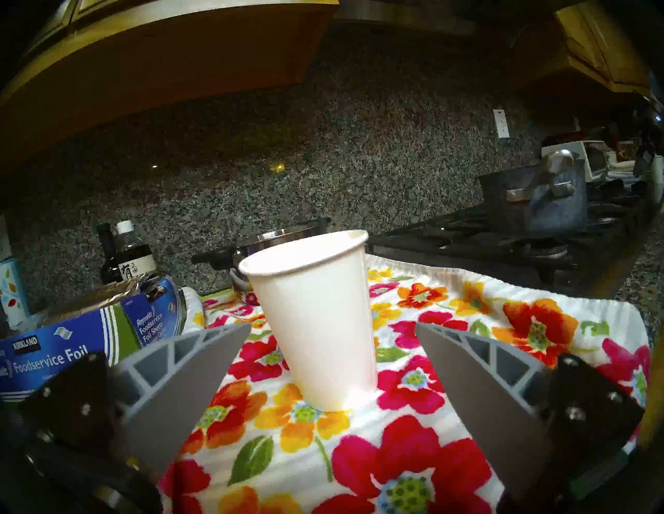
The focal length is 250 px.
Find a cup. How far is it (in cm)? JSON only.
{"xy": [310, 284], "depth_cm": 13.0}
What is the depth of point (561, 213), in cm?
27.2
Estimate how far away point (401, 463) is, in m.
0.114
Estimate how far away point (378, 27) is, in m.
0.624
